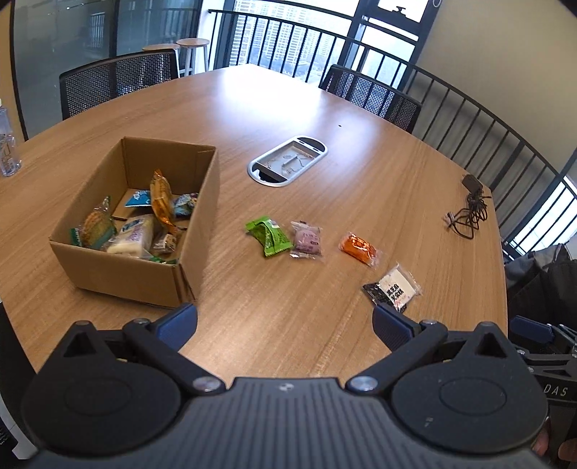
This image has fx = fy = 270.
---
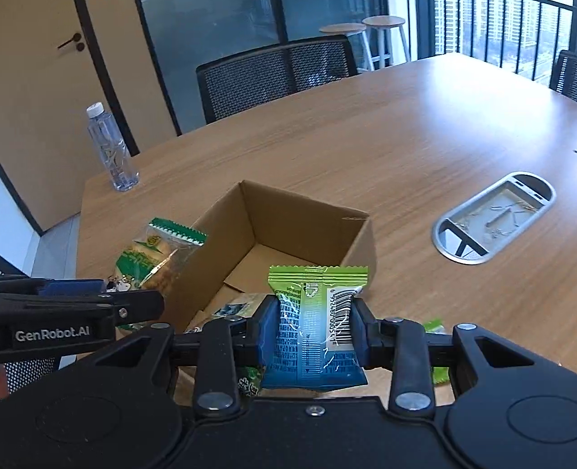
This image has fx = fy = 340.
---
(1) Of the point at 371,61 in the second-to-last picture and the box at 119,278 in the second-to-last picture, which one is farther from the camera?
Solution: the point at 371,61 in the second-to-last picture
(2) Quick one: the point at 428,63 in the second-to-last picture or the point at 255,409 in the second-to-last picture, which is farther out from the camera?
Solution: the point at 428,63 in the second-to-last picture
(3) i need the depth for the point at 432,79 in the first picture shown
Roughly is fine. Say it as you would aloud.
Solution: one hundred twenty-seven centimetres
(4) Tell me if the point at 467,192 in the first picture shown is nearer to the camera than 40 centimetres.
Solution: no
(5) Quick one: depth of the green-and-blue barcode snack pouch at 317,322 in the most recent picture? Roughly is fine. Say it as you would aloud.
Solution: fourteen centimetres
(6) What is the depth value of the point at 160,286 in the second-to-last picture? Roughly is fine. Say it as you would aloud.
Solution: twenty-four centimetres
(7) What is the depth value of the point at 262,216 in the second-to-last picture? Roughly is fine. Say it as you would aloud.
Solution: forty-three centimetres
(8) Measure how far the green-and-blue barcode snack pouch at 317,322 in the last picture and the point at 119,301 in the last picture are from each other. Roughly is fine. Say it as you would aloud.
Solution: eleven centimetres
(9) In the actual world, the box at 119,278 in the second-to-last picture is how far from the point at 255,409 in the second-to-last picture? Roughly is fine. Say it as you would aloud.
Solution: twenty-four centimetres
